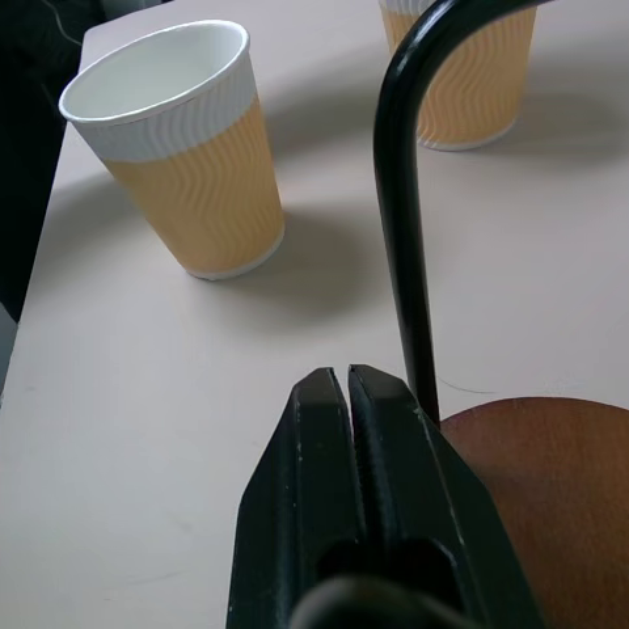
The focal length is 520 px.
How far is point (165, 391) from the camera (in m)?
0.204
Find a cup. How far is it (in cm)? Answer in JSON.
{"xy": [165, 108], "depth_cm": 17.7}
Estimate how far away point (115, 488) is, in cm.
18.1
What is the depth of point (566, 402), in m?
0.136
